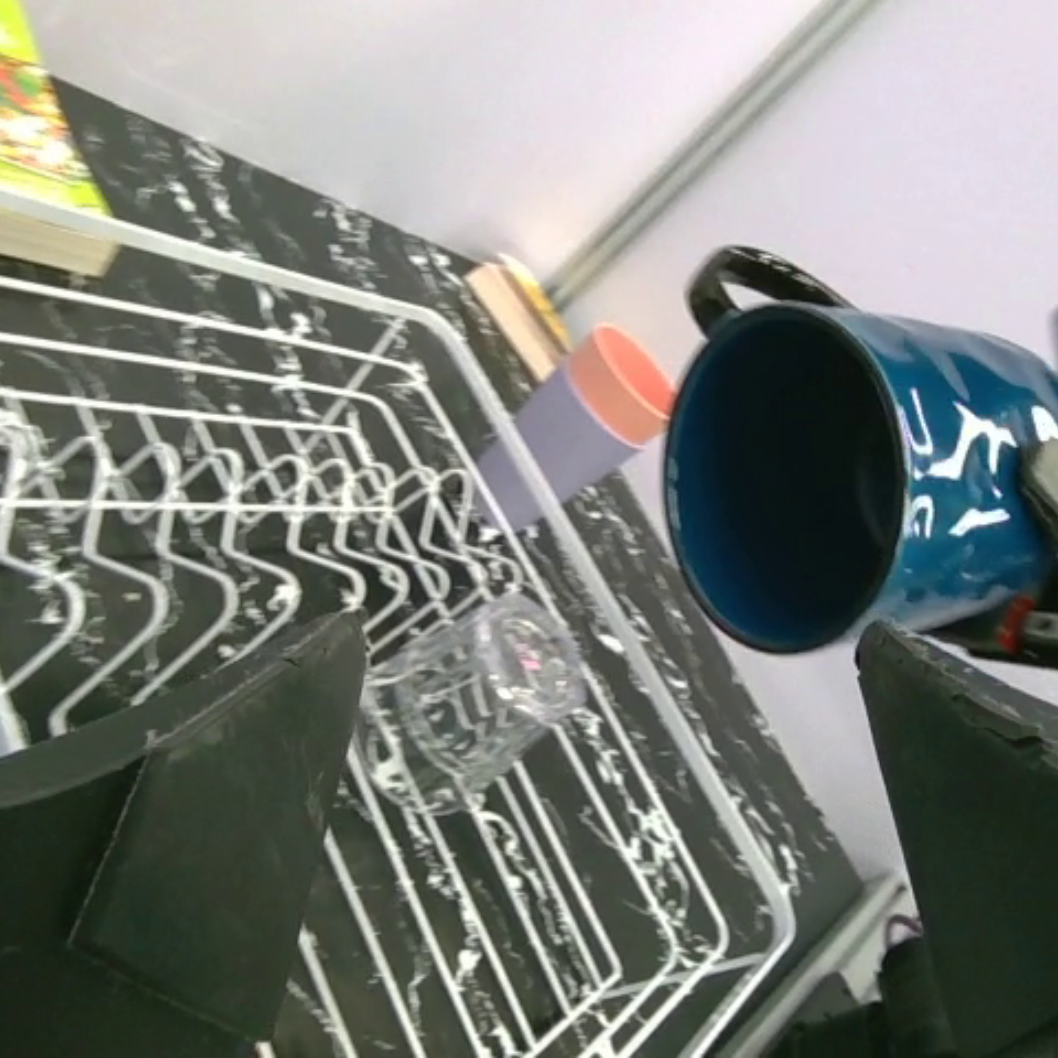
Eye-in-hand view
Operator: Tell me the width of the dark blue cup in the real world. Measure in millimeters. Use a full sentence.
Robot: The true width of the dark blue cup is 96 mm.
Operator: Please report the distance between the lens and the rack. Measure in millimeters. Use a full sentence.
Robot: The camera is separated from the rack by 439 mm.
